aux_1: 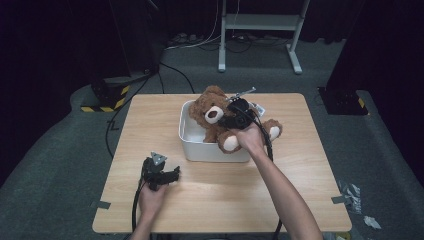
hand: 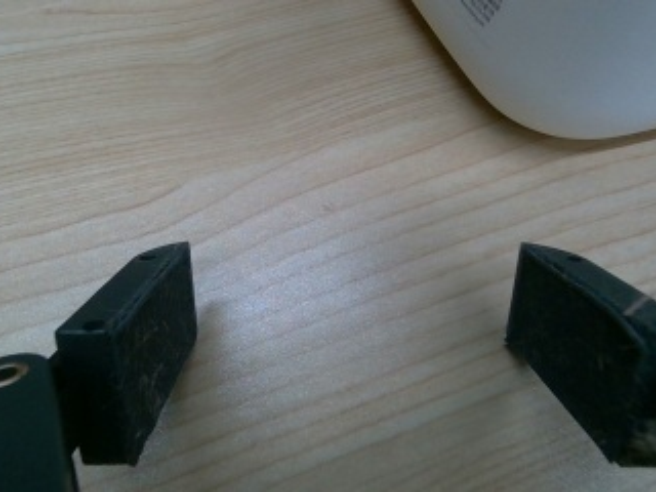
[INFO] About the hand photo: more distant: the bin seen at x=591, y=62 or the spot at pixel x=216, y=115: The spot at pixel x=216, y=115
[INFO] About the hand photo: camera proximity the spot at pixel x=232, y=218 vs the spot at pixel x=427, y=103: The spot at pixel x=232, y=218
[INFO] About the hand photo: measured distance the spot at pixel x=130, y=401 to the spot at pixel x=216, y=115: 12.9 cm
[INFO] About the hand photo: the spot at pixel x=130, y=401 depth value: 6.9 cm
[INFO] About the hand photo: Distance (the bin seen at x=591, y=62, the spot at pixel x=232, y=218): 12.7 cm
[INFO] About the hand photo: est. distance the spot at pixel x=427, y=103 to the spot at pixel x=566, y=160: 5.9 cm
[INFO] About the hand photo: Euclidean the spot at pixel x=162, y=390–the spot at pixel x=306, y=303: 6.7 cm
